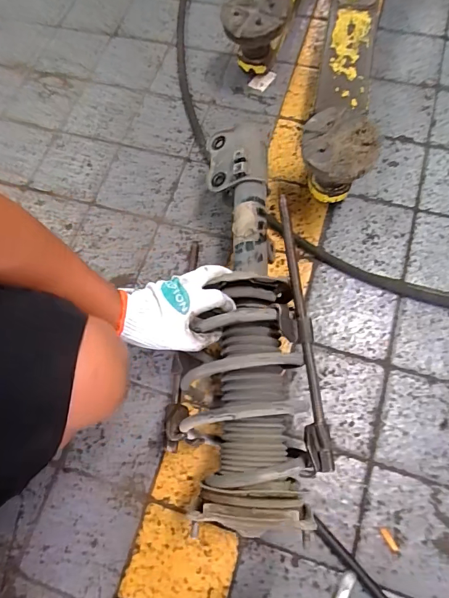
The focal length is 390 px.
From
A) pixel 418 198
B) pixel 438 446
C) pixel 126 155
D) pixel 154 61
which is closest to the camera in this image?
pixel 438 446

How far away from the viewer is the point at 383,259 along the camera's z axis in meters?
0.694

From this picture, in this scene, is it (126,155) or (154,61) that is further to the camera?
(154,61)

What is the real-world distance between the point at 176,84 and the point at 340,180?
0.497 m

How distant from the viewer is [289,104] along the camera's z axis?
0.824 meters

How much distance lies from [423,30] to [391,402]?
2.689ft

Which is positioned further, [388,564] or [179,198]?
[179,198]

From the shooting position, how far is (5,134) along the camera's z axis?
2.929 feet

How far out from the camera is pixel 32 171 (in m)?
0.856

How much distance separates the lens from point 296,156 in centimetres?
77.2

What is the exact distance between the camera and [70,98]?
913 millimetres

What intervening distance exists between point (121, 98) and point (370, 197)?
0.605m

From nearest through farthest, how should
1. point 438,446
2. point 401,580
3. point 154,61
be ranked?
1. point 401,580
2. point 438,446
3. point 154,61

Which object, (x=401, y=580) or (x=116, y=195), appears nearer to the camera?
(x=401, y=580)

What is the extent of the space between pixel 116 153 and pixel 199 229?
275 mm

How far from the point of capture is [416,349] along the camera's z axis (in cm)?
63.7

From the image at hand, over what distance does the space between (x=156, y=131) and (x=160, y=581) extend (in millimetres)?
825

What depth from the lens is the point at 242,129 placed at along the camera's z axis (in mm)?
654

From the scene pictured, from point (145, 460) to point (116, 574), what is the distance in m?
0.155

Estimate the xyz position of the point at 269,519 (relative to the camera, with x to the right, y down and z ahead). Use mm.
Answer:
(50, 246, 432)

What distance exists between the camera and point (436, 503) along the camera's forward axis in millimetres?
564

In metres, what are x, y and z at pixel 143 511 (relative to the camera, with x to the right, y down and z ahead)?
(-0.122, 0.321, 0.583)

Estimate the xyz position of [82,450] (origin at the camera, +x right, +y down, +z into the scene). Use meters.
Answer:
(-0.227, 0.243, 0.619)
